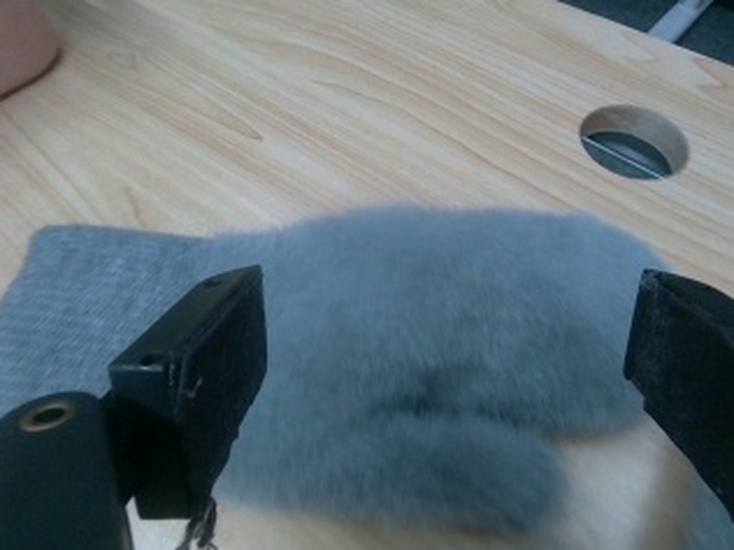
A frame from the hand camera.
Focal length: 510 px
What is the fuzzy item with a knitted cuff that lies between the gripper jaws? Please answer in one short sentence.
It is a mitten.
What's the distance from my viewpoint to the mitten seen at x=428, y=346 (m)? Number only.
0.146
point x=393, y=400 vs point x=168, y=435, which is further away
point x=393, y=400
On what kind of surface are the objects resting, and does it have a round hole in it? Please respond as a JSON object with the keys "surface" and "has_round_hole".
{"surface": "light wood-grain tabletop", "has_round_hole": true}
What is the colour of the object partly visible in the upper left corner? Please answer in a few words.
Pinkish brown
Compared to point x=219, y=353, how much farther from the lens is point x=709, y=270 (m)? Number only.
0.112
